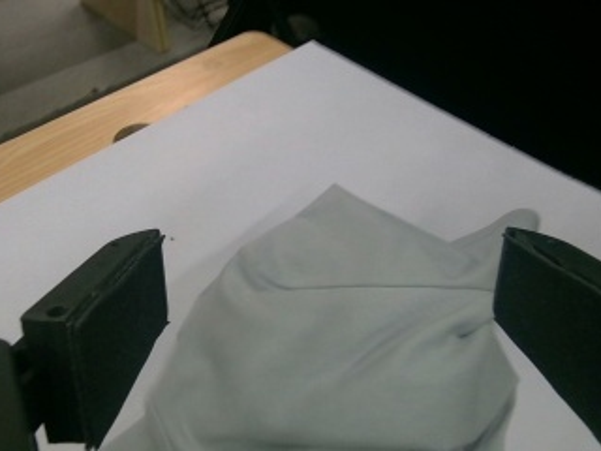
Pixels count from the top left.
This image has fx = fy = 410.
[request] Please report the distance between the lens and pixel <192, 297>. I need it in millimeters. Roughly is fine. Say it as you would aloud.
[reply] two hundred eighty-seven millimetres
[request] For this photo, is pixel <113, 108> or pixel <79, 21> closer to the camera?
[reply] pixel <113, 108>
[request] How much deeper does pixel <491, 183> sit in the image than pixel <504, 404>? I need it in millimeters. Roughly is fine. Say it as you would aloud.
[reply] one hundred twenty-nine millimetres
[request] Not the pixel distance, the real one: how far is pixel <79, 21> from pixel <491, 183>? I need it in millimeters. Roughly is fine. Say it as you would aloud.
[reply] one thousand eight hundred eighteen millimetres
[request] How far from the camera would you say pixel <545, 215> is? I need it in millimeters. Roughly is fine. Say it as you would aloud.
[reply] three hundred sixty-two millimetres
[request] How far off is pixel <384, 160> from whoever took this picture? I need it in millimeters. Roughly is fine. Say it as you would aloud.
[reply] three hundred eighty-nine millimetres
